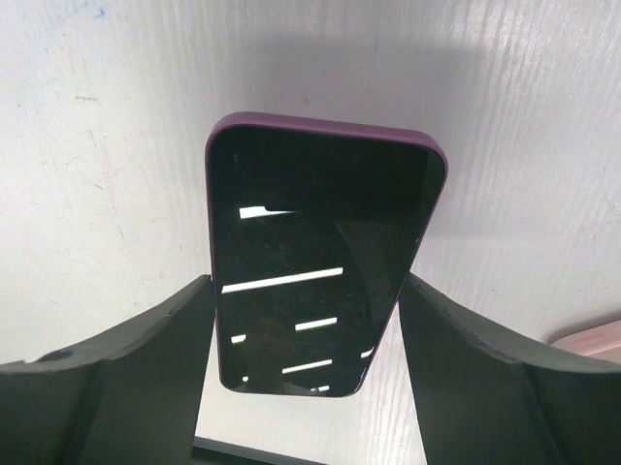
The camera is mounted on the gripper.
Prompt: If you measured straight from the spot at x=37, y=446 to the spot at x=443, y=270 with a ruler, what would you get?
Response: They're about 15.5 cm apart.

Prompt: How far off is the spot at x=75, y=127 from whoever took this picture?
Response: About 17.0 cm.

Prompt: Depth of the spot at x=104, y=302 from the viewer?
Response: It's 23.5 cm away.

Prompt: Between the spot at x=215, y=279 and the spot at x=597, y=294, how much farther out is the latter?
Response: The spot at x=597, y=294 is farther by 2.4 cm.

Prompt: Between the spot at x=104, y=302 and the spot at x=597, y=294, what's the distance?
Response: Looks like 26.4 cm.

